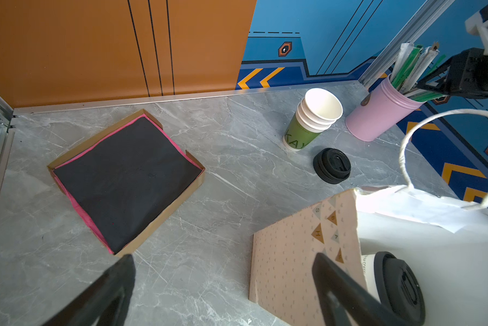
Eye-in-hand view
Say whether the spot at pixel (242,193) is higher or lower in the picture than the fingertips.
higher
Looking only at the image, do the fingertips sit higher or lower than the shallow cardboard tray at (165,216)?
lower
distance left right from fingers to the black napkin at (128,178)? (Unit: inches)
7.4 left
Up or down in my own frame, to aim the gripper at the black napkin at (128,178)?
down
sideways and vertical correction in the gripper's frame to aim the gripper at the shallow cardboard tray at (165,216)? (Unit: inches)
4.5 left, then 6.2 down
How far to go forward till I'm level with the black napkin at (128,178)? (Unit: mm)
240
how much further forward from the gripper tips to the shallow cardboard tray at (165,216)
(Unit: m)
0.203
